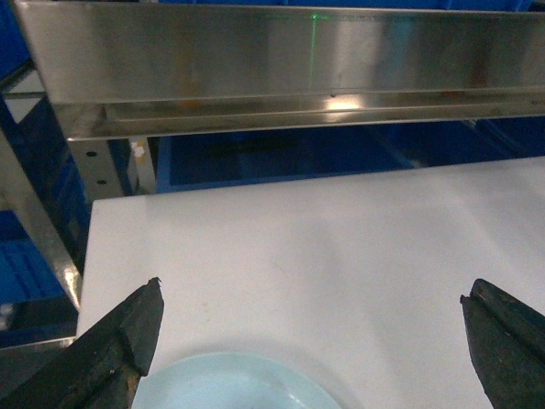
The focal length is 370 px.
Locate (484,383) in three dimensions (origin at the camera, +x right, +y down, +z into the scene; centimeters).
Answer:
(5.2, 4.4, 8.8)

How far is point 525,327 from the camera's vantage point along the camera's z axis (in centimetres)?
7.7

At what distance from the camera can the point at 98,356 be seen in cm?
7.1

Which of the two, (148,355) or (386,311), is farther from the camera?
(386,311)

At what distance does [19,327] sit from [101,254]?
0.624 m

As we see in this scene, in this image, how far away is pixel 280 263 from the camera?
33.1 cm

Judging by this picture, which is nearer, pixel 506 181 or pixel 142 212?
pixel 142 212

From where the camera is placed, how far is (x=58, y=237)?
0.531 m

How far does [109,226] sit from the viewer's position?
347 mm

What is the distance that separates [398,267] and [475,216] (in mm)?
123

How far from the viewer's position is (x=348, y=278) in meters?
0.325

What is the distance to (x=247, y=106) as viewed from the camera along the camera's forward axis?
1.110 feet

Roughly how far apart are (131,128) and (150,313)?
266 millimetres

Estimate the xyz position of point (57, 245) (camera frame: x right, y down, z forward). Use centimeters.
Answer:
(-31.3, 6.0, 54.2)

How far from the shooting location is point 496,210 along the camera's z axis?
0.401 meters

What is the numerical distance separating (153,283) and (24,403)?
38 mm

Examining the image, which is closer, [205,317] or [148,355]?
[148,355]

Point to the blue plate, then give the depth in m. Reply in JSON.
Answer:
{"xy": [245, 395], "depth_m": 0.245}
